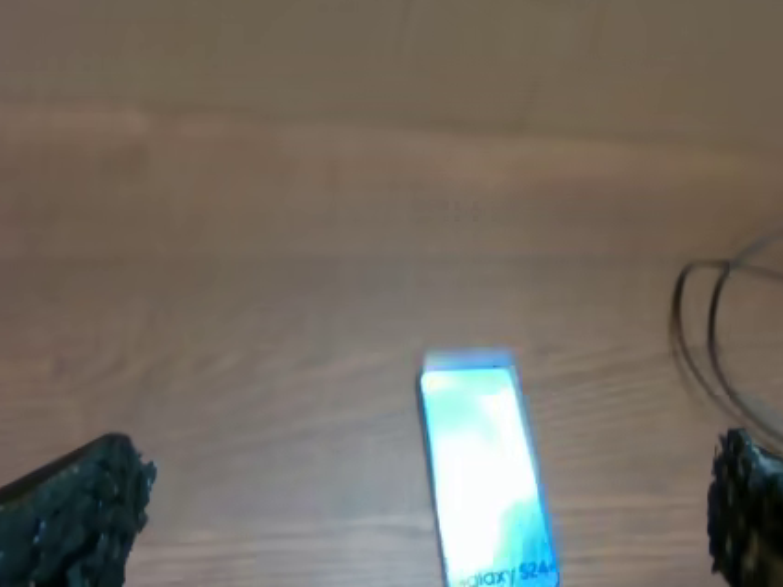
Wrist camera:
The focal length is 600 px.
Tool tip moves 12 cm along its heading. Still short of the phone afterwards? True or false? true
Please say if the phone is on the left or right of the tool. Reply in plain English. The phone? right.
